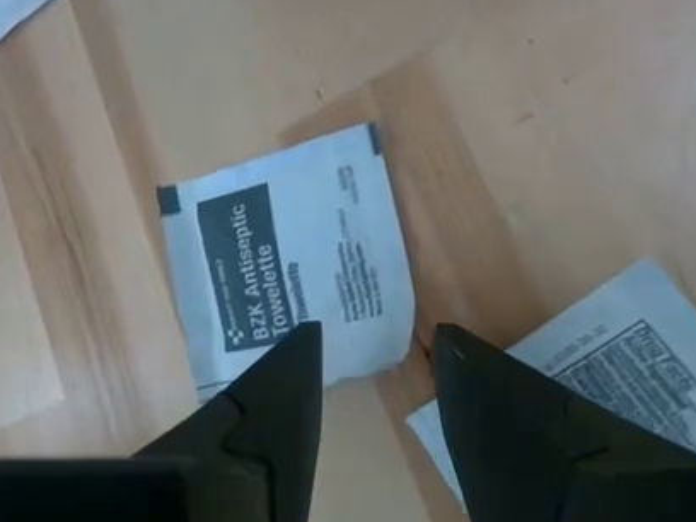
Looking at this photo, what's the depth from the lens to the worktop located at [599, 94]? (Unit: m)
0.104 m
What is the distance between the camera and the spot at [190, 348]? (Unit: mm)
135 mm
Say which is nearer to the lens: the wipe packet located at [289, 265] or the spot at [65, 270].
the wipe packet located at [289, 265]
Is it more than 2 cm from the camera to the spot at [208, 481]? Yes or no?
yes
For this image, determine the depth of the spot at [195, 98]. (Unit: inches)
5.3 in
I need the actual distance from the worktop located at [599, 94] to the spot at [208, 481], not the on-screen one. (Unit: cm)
9.8 cm
